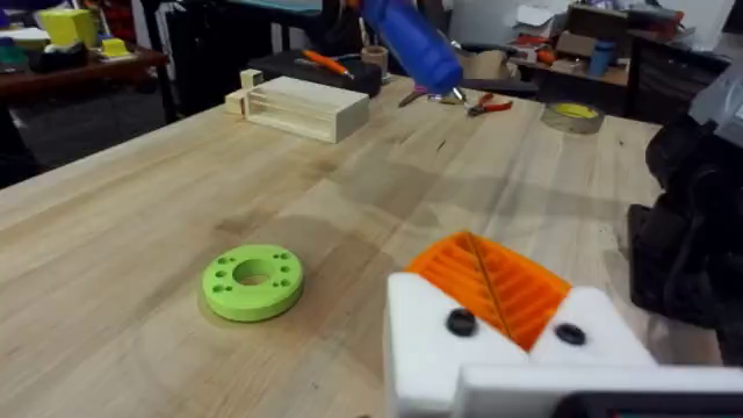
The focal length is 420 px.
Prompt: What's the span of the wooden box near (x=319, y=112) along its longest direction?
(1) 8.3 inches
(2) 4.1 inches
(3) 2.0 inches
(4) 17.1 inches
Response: 1

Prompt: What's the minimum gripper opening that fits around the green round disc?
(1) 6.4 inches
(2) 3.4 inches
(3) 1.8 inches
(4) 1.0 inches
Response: 2

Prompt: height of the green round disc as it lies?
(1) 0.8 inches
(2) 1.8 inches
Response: 1

